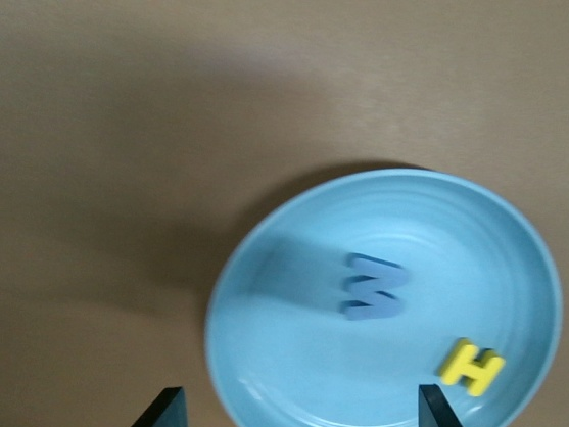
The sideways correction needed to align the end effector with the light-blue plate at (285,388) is 0.015 m to the left.
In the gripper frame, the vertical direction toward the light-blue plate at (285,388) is down.
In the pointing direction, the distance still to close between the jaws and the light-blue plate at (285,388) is 0.074 m.
